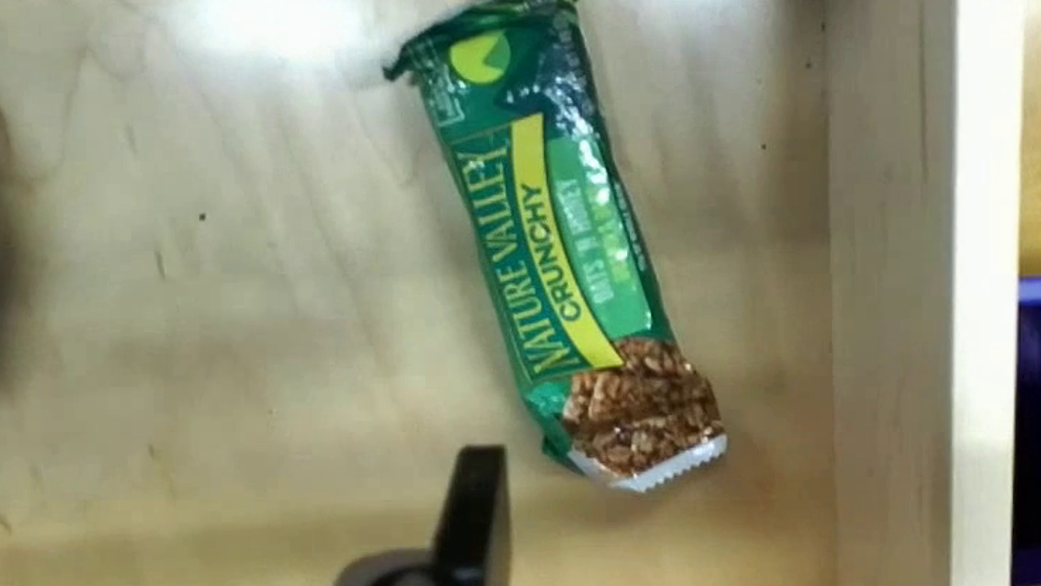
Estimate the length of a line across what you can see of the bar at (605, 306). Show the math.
True span ≈ 13.5 cm
Endpoints: (476, 0), (677, 477)
Apparent span = √((677 - 476)² + (477 - 0)²) = 518 px
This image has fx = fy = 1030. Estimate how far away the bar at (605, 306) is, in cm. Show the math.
Distance = focal length · true span / apparent span = 1030 · 13.5 / 518 = 26.8 cm
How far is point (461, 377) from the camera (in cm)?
28.9
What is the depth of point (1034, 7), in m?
0.947
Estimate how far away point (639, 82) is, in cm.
27.1
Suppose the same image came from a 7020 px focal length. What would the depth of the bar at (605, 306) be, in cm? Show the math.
Distance = focal length · true span / apparent span = 7020 · 13.5 / 518 = 183.0 cm
